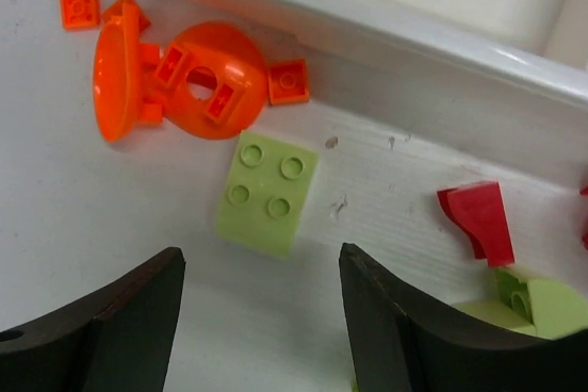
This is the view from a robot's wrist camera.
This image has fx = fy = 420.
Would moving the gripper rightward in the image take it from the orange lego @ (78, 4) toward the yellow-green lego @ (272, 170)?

yes

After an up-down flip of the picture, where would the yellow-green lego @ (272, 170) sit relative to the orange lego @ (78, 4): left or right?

right

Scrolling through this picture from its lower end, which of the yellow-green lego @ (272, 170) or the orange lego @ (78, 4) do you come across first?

the yellow-green lego

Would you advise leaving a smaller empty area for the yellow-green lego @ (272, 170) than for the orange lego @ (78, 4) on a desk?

no

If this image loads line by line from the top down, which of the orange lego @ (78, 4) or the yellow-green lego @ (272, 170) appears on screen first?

the orange lego

